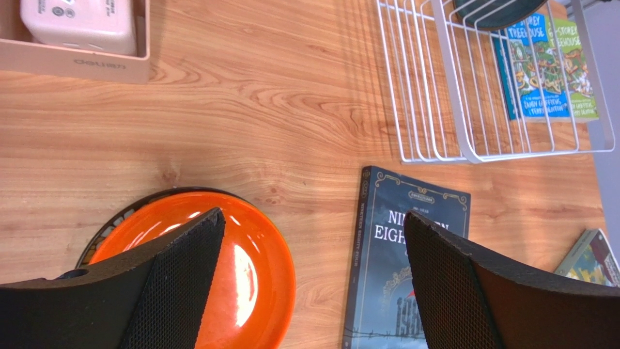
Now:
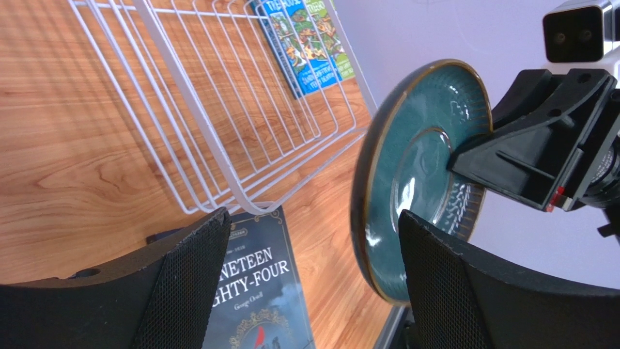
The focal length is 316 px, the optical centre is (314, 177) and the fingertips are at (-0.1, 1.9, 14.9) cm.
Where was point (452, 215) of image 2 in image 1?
out of view
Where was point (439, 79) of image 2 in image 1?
out of view
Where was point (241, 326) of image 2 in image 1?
[396, 276]
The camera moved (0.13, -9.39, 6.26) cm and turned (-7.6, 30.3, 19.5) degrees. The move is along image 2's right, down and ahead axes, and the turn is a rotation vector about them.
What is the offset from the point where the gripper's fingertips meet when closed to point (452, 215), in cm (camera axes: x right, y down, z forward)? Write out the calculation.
Same point in image 1: out of view, so can't triangulate
Depth ~ 20.8 cm
Right of the camera = (x - centre x) * depth / focal length = (452 - 314) * 20.8 / 316 = 9.1 cm
Down from the camera = (y - centre y) * depth / focal length = (215 - 177) * 20.8 / 316 = 2.5 cm
Offset = (right, down, depth) - fingertips = (9.1, 2.5, 20.8) - (-0.1, 1.9, 14.9) = (9.2, 0.6, 5.9) cm
Would the fingertips close on that exact spot? no
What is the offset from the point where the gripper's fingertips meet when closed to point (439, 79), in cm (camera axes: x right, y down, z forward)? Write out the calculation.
Same point in image 1: out of view, so can't triangulate
Depth ~ 16.7 cm
Right of the camera = (x - centre x) * depth / focal length = (439 - 314) * 16.7 / 316 = 6.6 cm
Down from the camera = (y - centre y) * depth / focal length = (79 - 177) * 16.7 / 316 = -5.2 cm
Offset = (right, down, depth) - fingertips = (6.6, -5.2, 16.7) - (-0.1, 1.9, 14.9) = (6.7, -7.1, 1.8) cm
Would the fingertips close on that exact spot? no
